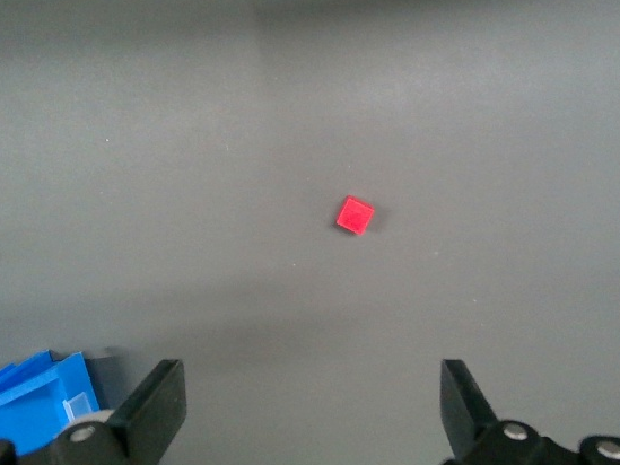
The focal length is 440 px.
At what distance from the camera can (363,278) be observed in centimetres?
58.7

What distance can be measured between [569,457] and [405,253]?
48.3 cm

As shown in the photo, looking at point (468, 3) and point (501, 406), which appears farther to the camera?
point (501, 406)

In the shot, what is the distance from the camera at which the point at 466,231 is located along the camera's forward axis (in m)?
0.568

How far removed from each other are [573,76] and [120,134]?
580 millimetres

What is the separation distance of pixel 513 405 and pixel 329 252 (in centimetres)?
34.4

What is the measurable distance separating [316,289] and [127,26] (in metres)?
0.411

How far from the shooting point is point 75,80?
56.0 centimetres

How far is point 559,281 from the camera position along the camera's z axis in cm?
57.2

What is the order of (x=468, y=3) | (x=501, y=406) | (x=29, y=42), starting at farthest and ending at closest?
(x=501, y=406) > (x=29, y=42) > (x=468, y=3)

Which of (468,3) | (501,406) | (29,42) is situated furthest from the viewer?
(501,406)

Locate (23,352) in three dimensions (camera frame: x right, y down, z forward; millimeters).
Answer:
(-401, 168, 633)

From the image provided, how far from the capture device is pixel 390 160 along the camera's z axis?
1.826ft

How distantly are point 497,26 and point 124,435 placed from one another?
57.8 centimetres

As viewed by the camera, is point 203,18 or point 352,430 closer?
point 203,18

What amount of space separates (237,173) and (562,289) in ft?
1.518

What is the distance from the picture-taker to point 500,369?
600mm

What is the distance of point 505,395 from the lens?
0.606 m

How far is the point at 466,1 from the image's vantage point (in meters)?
0.515

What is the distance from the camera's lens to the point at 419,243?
57.4cm

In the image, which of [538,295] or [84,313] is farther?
[84,313]

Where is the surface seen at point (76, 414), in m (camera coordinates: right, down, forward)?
(-0.289, 0.226, 0.559)

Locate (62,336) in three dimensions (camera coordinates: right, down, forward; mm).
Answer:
(-343, 145, 625)
